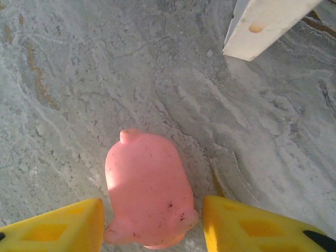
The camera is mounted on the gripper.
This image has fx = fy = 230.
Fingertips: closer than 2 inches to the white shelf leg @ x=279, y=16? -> No.
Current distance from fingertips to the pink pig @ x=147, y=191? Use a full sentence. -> The gap from the gripper tips to the pink pig @ x=147, y=191 is around 18 millimetres.
